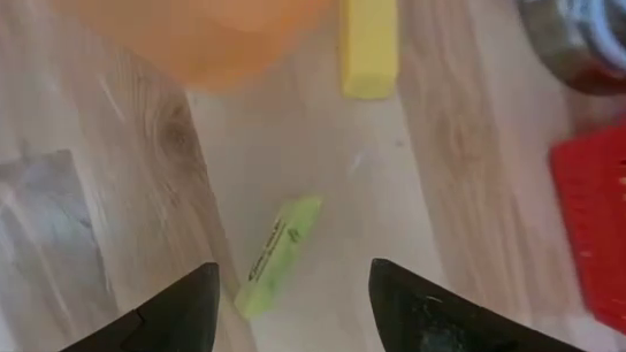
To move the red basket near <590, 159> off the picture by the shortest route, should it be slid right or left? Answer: Right.
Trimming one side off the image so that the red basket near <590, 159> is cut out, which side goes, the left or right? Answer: Right.
